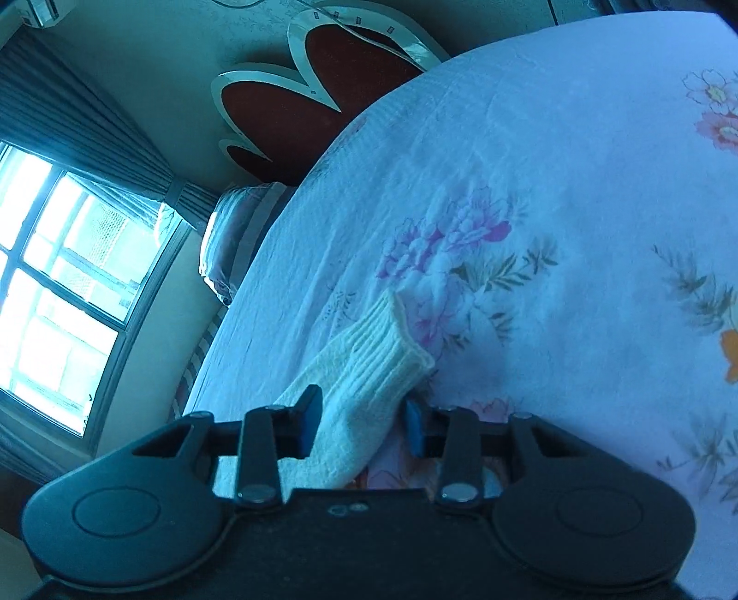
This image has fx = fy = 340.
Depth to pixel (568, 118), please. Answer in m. 0.128 m
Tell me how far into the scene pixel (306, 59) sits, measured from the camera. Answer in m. 0.662 m
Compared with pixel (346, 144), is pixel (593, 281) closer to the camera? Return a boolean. true
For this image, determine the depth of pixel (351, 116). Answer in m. 0.827 m
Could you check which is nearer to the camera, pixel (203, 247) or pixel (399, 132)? pixel (399, 132)
